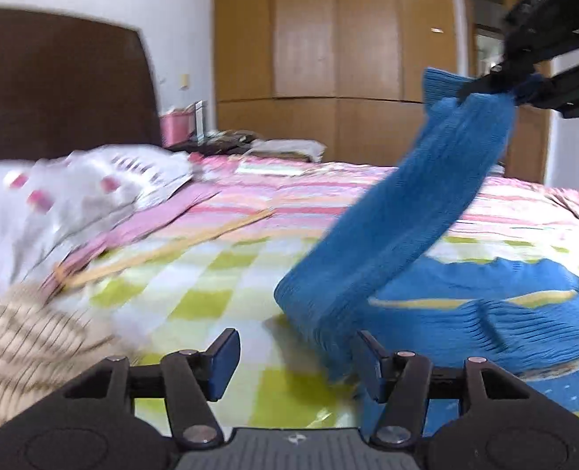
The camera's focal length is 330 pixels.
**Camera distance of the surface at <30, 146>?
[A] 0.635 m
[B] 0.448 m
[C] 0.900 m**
A

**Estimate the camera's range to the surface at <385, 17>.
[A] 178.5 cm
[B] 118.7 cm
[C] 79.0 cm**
A

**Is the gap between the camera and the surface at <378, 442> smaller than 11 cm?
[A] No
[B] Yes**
B

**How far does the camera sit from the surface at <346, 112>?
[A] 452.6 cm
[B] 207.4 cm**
B

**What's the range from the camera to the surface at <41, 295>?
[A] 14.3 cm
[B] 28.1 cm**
B

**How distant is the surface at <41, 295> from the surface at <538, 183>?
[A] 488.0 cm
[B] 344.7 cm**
B

